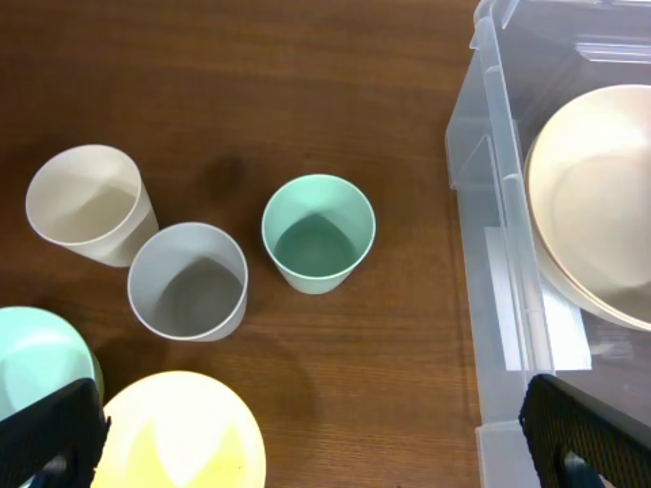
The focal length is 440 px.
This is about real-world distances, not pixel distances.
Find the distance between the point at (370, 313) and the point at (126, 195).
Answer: 0.222 m
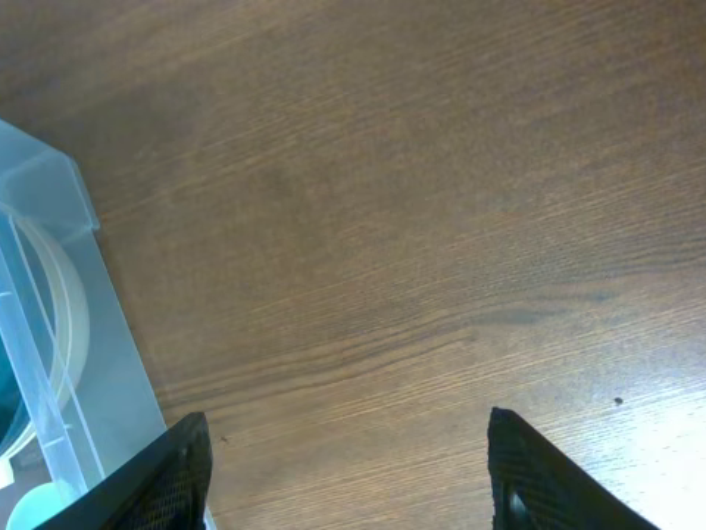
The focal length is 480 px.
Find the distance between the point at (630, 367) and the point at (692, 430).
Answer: 0.055 m
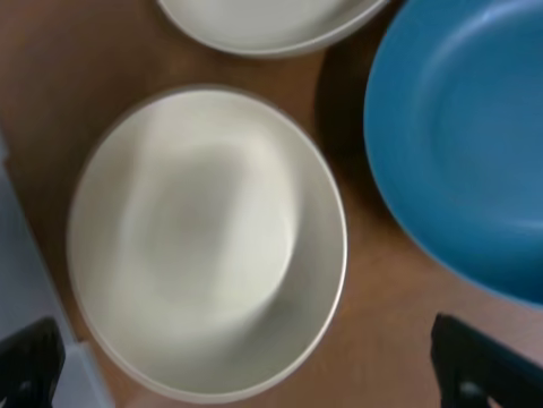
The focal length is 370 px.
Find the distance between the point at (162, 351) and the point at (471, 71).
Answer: 0.295 m
